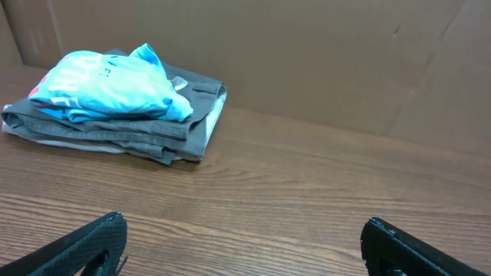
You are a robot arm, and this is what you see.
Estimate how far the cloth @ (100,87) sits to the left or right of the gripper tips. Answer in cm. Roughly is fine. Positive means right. -19
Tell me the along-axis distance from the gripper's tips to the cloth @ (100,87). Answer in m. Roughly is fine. 0.25
